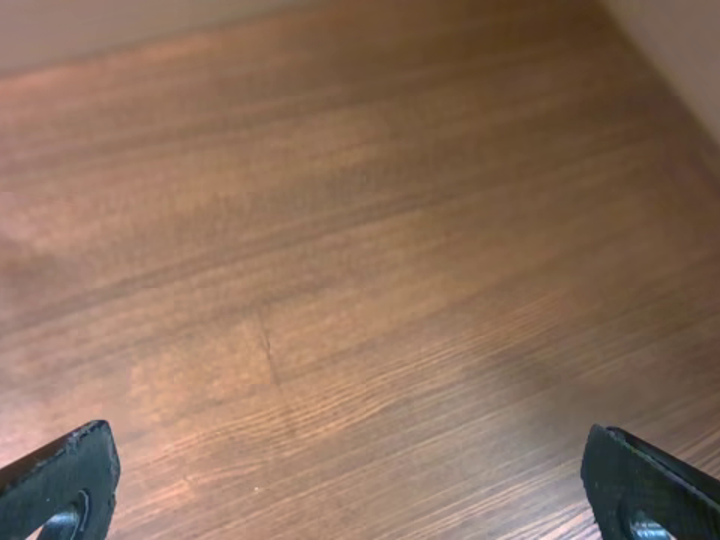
> Please determine how far apart the surface at (x=441, y=234) and the surface at (x=705, y=507) are. Round it.
35cm.
> Depth to the surface at (x=441, y=234), please. Round it.
41cm.
> With the surface at (x=705, y=507) as zero, what's the depth of the surface at (x=273, y=194)? Round it.
34cm.
> distance camera the surface at (x=392, y=323)
Round it.
38cm.
> If you measured straight from the surface at (x=273, y=194) to the surface at (x=117, y=201) with a ruler, what would you get? Round it.
12cm.
> Looking at this photo, what's the depth of the surface at (x=117, y=201)? Round it.
39cm.
